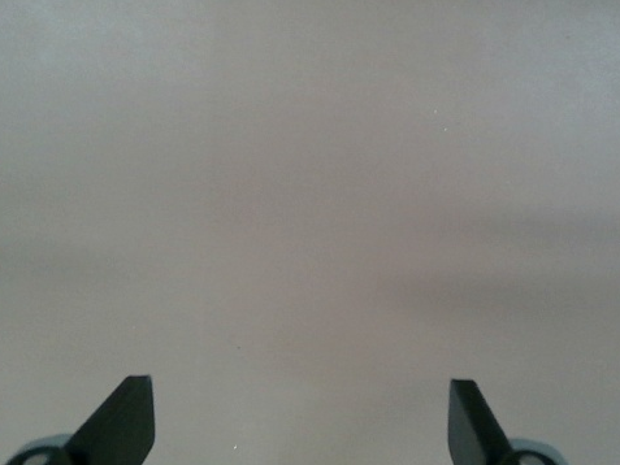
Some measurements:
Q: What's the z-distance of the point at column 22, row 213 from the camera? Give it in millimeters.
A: 592 millimeters
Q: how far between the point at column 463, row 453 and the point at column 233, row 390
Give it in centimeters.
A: 55.0 centimeters
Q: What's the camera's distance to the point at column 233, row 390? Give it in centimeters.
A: 64.8 centimeters
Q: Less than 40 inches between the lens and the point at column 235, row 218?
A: yes
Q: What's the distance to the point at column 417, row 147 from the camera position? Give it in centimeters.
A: 56.2 centimeters
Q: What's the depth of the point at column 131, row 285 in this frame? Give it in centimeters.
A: 61.3 centimeters
